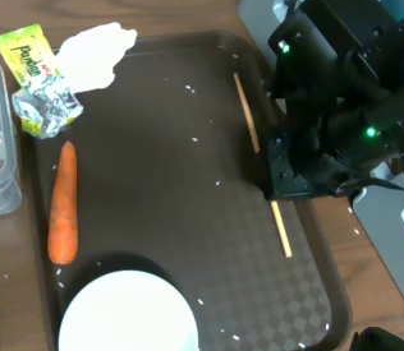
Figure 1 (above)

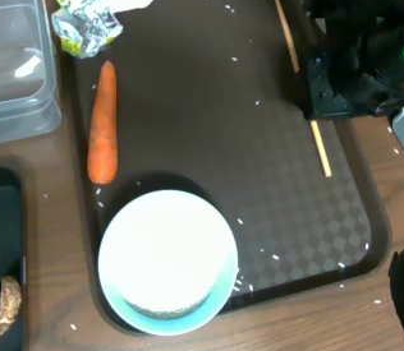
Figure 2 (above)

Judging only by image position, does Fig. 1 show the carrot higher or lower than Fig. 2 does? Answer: lower
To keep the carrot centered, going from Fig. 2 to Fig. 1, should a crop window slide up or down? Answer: down
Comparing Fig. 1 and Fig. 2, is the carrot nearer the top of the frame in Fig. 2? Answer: yes
